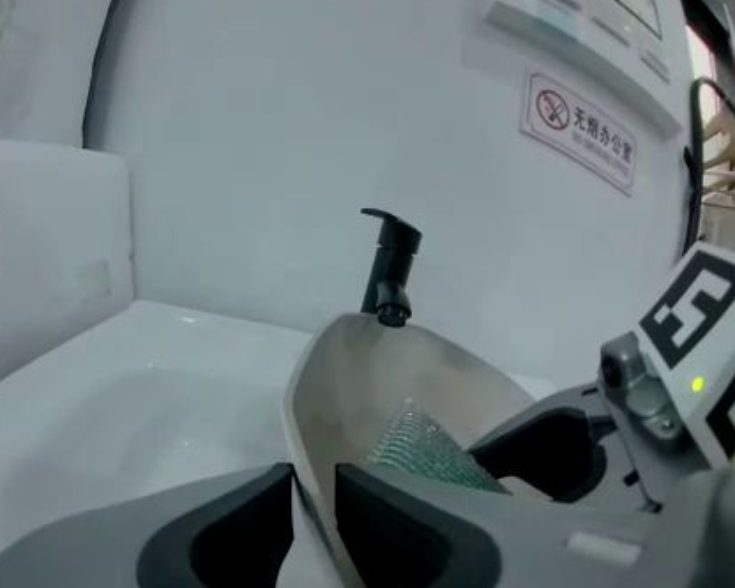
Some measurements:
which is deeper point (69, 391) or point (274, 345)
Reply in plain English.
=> Measured from the camera, the farther of point (69, 391) and point (274, 345) is point (274, 345).
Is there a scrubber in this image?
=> Yes
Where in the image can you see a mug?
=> The camera can't see the mug from here.
